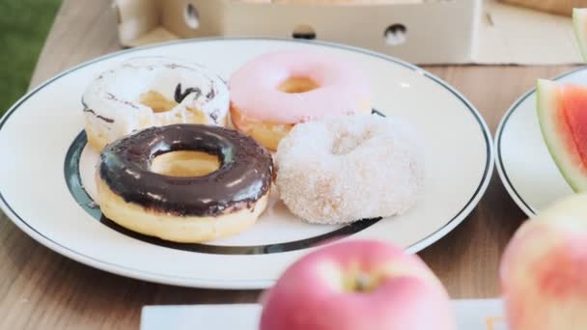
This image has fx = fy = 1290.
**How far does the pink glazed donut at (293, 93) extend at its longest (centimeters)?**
8.0

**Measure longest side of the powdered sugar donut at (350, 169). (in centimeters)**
7.4

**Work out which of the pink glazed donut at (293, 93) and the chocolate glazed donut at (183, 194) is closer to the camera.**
chocolate glazed donut

